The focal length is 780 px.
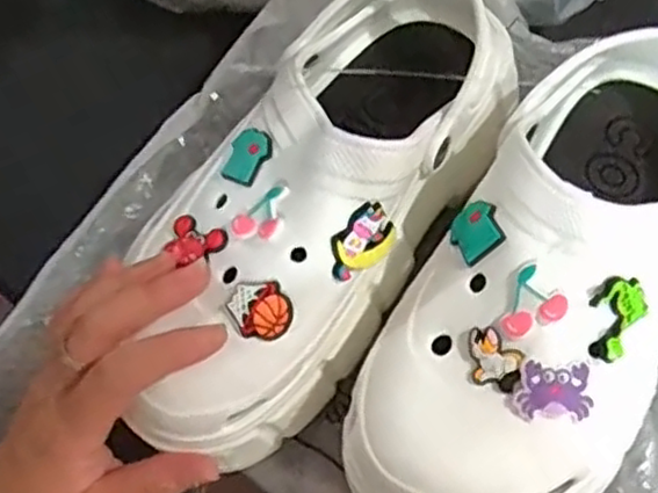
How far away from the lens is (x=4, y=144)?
1.731 feet

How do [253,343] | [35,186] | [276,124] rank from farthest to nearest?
[35,186] > [276,124] > [253,343]

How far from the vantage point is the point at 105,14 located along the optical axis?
46.8 centimetres

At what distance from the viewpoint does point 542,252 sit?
28.9 cm

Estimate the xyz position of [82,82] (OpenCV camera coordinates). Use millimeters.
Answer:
(-153, -103, 497)

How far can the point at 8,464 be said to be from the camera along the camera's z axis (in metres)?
0.342

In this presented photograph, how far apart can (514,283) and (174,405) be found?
5.46 inches

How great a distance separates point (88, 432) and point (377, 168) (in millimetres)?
154

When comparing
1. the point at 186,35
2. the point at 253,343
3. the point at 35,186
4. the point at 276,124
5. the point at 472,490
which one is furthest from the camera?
the point at 35,186

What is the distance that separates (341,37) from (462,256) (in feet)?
0.456

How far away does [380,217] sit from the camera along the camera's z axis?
306mm

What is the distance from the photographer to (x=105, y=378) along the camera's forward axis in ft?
1.022

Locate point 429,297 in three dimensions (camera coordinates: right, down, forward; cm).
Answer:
(4.1, 2.0, 30.9)

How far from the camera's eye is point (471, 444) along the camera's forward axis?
28.2 centimetres

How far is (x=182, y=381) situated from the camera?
0.307 metres

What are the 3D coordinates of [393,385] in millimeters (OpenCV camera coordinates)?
(25, 53, 299)

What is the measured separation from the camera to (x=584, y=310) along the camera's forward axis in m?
0.283

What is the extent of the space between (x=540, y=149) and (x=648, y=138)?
2.05 inches

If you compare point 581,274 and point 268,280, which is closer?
point 581,274

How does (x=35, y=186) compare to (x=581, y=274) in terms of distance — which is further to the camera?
(x=35, y=186)

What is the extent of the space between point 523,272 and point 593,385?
4.9 cm

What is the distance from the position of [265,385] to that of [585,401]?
0.123 meters
